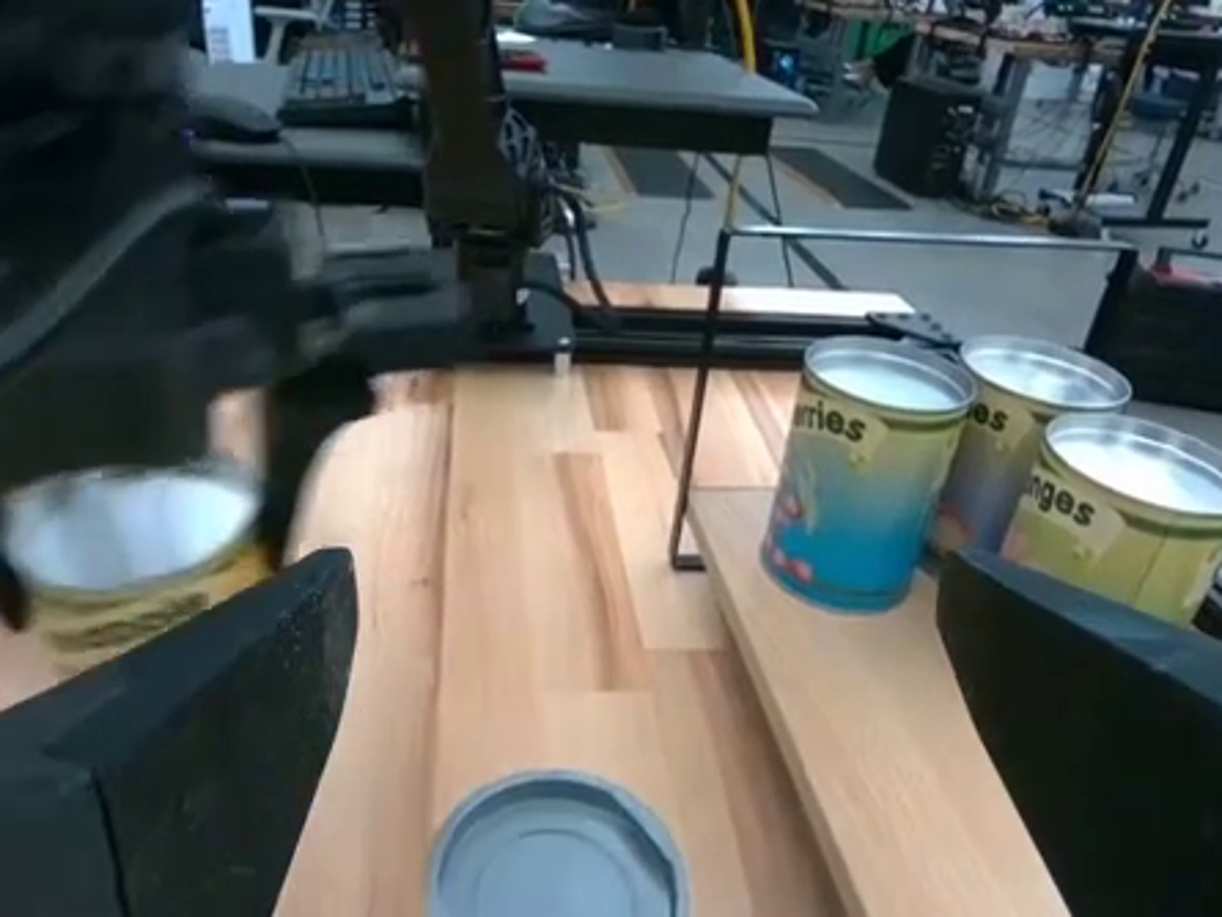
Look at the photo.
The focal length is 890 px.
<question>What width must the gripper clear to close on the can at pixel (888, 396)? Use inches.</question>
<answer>2.5 in.</answer>
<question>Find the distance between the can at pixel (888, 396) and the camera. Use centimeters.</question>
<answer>34.1 cm.</answer>
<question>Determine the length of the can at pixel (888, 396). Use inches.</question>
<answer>4.5 in.</answer>
